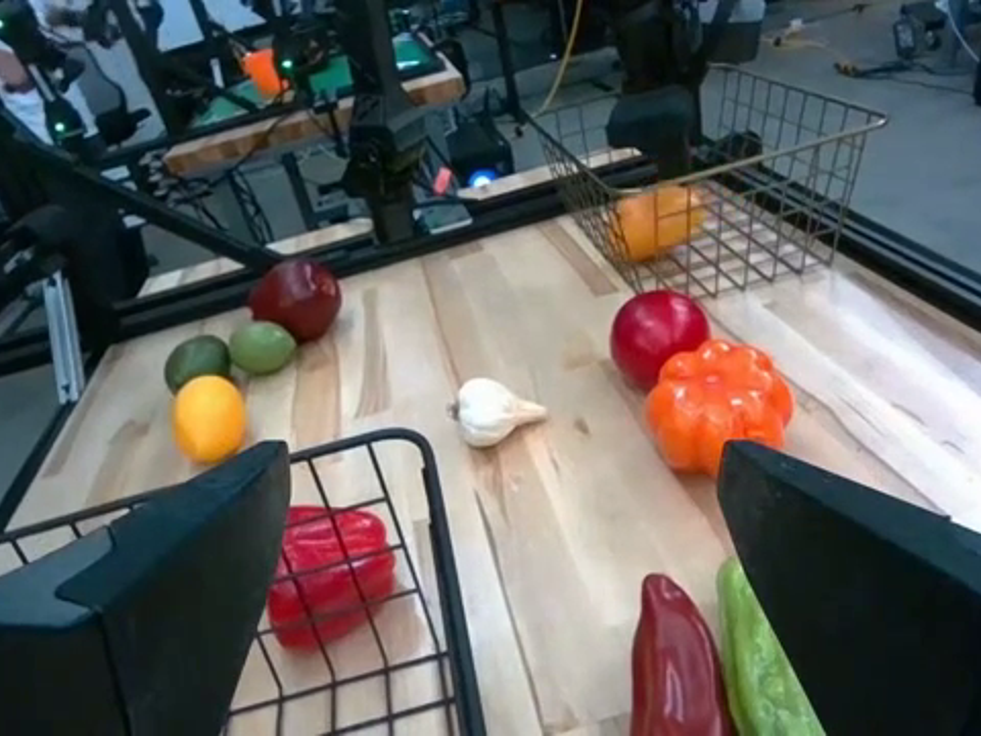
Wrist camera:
Question: Which way should I push the garlic to get it closer to the red chili near (673,616): right or left, from the camera's view?
Answer: right

Question: To move the red chili near (673,616) farther from the frame's centre, would a left or right pan of the camera help?
Answer: left

Question: If the photo were a map with north at the top, would the red chili near (673,616) be north of the garlic?
Answer: no

Question: Rebuilding this photo as paper cutout layers, should the garlic be placed in front of the red chili near (673,616)?
Answer: no

Question: With +z pointing forward from the camera, does the red chili near (673,616) have the greater z coordinate compared with the garlic?
Answer: no

